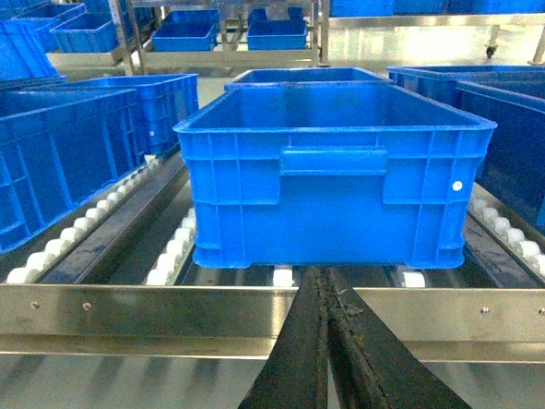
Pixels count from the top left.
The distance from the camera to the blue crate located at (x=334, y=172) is 36.2 cm.
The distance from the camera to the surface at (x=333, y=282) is 9.3 cm.
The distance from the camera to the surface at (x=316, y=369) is 6.4 cm.
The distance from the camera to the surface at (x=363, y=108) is 76.9 cm.
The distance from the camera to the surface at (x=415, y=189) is 38.6 cm.
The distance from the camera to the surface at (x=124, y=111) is 75.9 cm.
